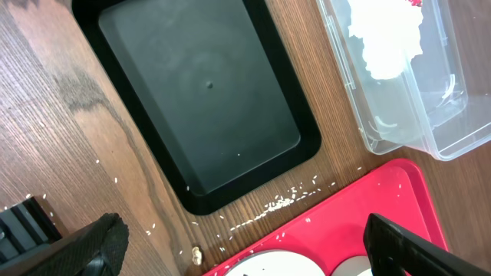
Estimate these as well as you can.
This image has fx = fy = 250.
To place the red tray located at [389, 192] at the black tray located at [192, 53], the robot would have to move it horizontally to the left in the image.
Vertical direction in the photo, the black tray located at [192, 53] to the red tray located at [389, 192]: down.
